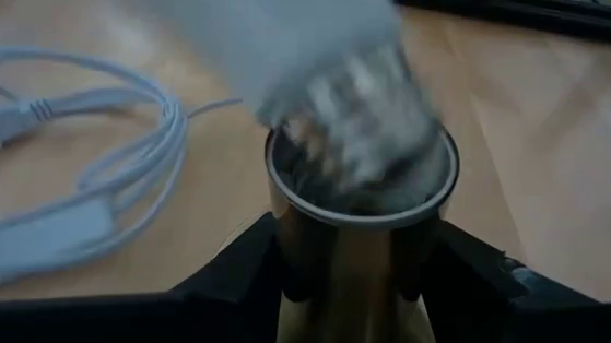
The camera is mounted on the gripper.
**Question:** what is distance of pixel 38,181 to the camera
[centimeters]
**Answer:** 19.9 cm

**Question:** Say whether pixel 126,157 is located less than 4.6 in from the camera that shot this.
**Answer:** no

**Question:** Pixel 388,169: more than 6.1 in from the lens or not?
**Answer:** no

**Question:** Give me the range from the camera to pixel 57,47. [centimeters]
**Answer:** 28.3 cm

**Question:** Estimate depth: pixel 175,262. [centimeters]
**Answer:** 17.7 cm

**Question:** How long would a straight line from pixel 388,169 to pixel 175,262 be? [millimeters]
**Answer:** 143 mm

